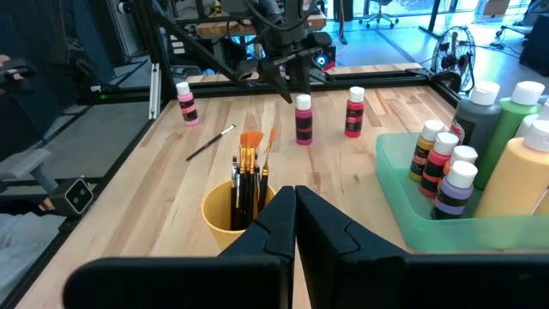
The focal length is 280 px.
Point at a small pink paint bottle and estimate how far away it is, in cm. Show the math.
Location: (185, 99)
Edges: (180, 82), (193, 125)
Apparent span = √((193 - 180)² + (125 - 82)²) = 45 px
True span ≈ 10.1 cm
Depth = focal length × true span / apparent span = 280 × 10.1 / 45 = 62.8 cm
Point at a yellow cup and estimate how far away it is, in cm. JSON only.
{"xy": [216, 202], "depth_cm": 32.2}
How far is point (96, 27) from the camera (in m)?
3.296
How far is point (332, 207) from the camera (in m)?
0.085
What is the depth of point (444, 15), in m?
4.311
